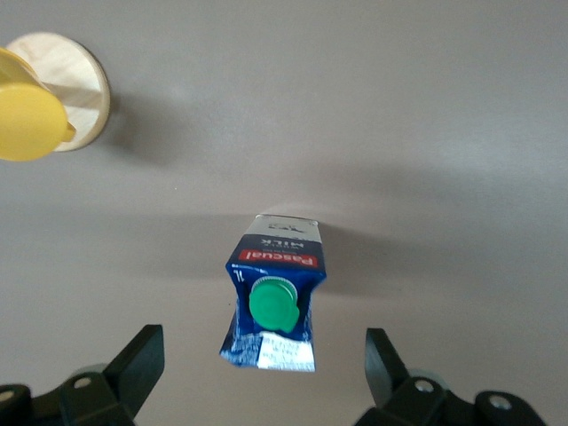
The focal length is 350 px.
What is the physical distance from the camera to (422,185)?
408 mm

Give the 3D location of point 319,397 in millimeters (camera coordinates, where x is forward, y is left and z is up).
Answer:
(465, -44, -246)

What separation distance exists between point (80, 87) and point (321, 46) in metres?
0.277

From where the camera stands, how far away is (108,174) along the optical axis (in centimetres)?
41.8

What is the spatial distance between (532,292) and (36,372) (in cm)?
66.6

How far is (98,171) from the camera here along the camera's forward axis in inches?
16.46

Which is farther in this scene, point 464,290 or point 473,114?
point 464,290

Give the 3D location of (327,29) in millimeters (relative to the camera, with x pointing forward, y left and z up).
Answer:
(379, -45, 208)

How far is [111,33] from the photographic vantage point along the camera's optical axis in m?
0.387

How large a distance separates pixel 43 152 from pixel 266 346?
24.5cm

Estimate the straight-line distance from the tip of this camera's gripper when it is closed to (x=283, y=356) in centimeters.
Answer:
7.8

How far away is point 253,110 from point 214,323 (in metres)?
0.274

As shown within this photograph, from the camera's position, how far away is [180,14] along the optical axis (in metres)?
0.381

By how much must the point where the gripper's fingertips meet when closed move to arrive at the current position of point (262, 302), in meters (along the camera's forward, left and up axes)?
(0.063, 0.006, 0.006)

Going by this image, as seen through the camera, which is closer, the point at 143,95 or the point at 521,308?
the point at 143,95

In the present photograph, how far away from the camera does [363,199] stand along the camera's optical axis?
41.3 centimetres

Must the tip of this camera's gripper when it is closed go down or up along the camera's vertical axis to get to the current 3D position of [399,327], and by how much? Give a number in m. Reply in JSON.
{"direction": "down", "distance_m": 0.080}

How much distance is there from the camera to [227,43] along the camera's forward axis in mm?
385

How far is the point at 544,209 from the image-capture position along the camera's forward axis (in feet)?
1.338

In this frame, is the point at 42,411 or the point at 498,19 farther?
the point at 498,19

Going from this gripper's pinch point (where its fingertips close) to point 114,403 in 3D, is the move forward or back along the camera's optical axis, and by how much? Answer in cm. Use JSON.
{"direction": "back", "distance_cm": 7.4}

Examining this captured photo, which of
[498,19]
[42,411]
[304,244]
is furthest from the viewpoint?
[498,19]

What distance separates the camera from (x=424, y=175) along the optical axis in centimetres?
40.5

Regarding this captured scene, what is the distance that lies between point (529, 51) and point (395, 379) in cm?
42.3

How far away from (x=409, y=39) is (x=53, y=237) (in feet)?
1.612

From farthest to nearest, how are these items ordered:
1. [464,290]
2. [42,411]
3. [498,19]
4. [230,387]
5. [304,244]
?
[230,387], [464,290], [498,19], [304,244], [42,411]

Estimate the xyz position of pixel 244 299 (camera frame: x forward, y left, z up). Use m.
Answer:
(0.239, 0.029, -0.058)
